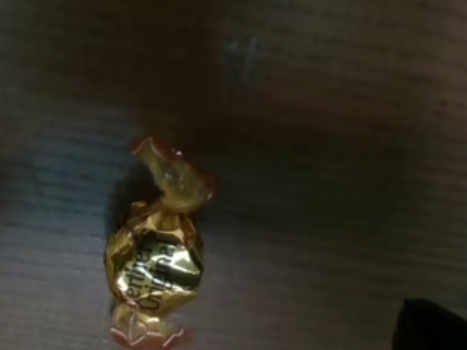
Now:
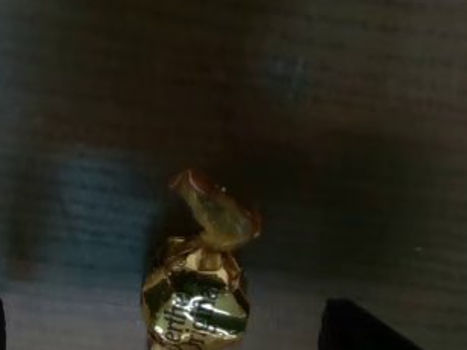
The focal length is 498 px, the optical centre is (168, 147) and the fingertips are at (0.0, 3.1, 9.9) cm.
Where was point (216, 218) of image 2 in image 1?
[174, 183]
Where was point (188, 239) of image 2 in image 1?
[149, 203]
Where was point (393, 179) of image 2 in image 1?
[336, 154]
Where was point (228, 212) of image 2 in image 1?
[185, 176]
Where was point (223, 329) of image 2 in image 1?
[179, 285]
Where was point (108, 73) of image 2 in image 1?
[78, 47]
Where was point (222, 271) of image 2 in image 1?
[178, 231]
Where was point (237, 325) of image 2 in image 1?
[191, 281]
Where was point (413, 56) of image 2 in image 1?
[353, 41]
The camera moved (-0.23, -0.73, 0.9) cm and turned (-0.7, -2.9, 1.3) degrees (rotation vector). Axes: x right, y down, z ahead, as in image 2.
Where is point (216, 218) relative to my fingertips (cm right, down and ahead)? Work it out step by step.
Same point in image 1: (174, 183)
Lens distortion: small
Without the rotation = (174, 183) rotated by (0.7, 2.9, -1.3) degrees = (200, 177)
Shift in y = 177 − 218 = -41 px
Pixels from centre = 177 − 147 = 30 px
Depth = (focal length × move down − pixels from centre × move ahead) / shift = (498 × (-0.73) − 30 × 0.9) / (-41) = (-363.54 − 27) / (-41) = -390.54 / (-41) = 9.5 cm
Right of the camera = (x − centre x) × depth / focal length = (216 − 168) × 9.5 / 498 = 0.9 cm
Down from the camera = (y − centre y) × depth / focal length = (218 − 147) × 9.5 / 498 = 1.4 cm
Offset = (right, down, depth) − fingertips = (0.9, 1.4, 9.5) − (0.0, 3.1, 9.9) = (0.9, -1.7, -0.4) cm
Between the fingers? maybe
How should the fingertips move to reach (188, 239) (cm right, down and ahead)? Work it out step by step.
Same point in image 1: (149, 203)
Lens distortion: small
Without the rotation = (149, 203) rotated by (0.7, 2.9, -1.3) degrees = (175, 197)
Shift in y = 197 − 239 = -42 px
Pixels from centre = 197 − 147 = 50 px
Depth = (focal length × move down − pixels from centre × move ahead) / shift = (498 × (-0.73) − 50 × 0.9) / (-42) = (-363.54 − 45) / (-42) = -408.54 / (-42) = 9.7 cm
Right of the camera = (x − centre x) × depth / focal length = (188 − 168) × 9.7 / 498 = 0.4 cm
Down from the camera = (y − centre y) × depth / focal length = (239 − 147) × 9.7 / 498 = 1.8 cm
Offset = (right, down, depth) − fingertips = (0.4, 1.8, 9.7) − (0.0, 3.1, 9.9) = (0.4, -1.3, -0.2) cm
Between the fingers? maybe
